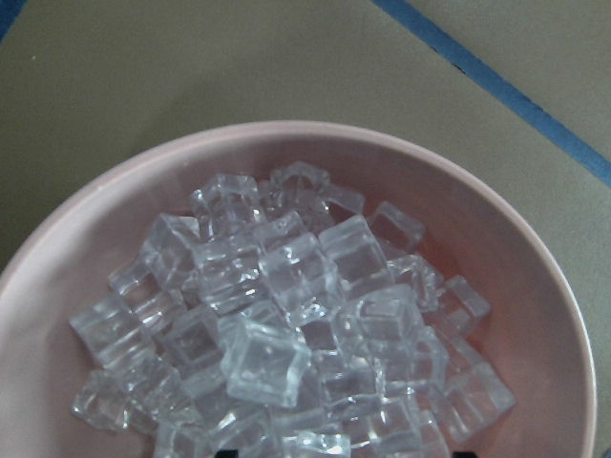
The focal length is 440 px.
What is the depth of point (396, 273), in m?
0.172
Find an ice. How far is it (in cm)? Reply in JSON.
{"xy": [348, 242], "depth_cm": 16.6}
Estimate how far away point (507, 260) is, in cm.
15.5
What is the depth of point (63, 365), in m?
0.172
